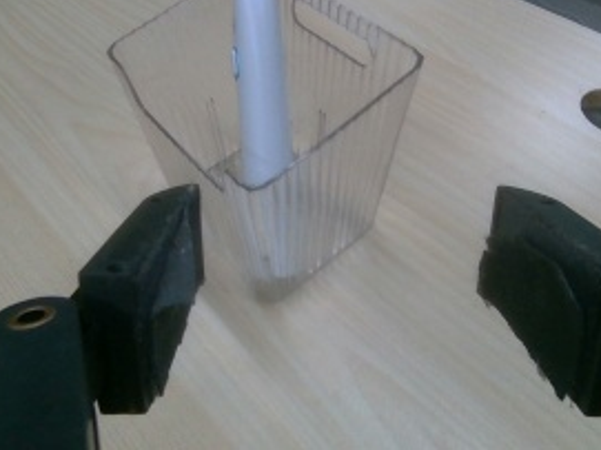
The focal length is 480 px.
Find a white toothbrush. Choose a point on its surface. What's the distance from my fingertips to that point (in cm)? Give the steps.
Where the fingertips would meet: at (338, 211), depth ≈ 11.2 cm
White toothbrush: at (258, 63), depth ≈ 21.4 cm
Forward = object depth - fingertip depth = 21.4 - 11.2 = 10.2 cm
Right of the fingertips ≈ -2.8 cm
Down from the fingertips ≈ -6.0 cm
Distance = √(forward² + right² + down²) = √(10.2² + (-2.8)² + (-6.0)²) = 12.2 cm
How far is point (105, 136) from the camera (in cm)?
32.0
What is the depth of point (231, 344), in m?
0.24
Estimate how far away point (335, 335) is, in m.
0.24
